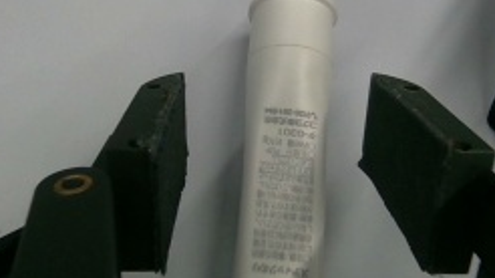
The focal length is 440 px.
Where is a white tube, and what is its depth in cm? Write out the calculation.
Position in the image: (286, 162)
Opposite edges: (243, 151), (322, 156)
Apparent size = sqrt((322 - 243)^2 + (156 - 151)^2) = 79 px
Physical size ≈ 1.9 cm
Distance from the camera = focal length * physical size / apparent size = 440 * 1.9 / 79 = 10.6 cm
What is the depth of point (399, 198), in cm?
8.2
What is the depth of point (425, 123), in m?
0.07
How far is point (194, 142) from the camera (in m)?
0.13
